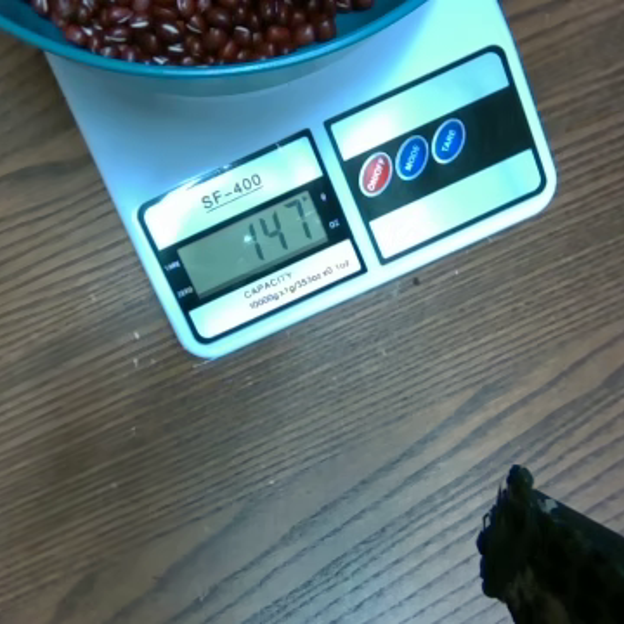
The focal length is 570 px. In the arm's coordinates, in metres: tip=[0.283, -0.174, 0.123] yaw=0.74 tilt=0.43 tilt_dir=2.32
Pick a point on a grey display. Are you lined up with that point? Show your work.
Grey display: at (255, 238)
Going straight down, the gripper lands at: (232, 389)
Gap right in the picture ≈ 0.009 m
Gap up in the picture ≈ 0.058 m
Picture right, in the arm's axes = (cos(yaw), sin(yaw)) = (cos(0.74), sin(0.74)) = (0.738, 0.674)
Picture up, in the arm's axes = (-sin(yaw), cos(yaw)) = (-0.674, 0.738)
Move = gap right * picture right + gap up * picture up = 0.009 * (0.738, 0.674) + 0.058 * (-0.674, 0.738) = (-0.032, 0.049) m
New position = tip + move = (0.283, -0.174) + (-0.032, 0.049) = (0.251, -0.125) m
Length of the move = sqrt((-0.032)^2 + 0.049^2) = 0.059 m
Lined up (within 0.02 m)? 0.059 >= 0.02, so no
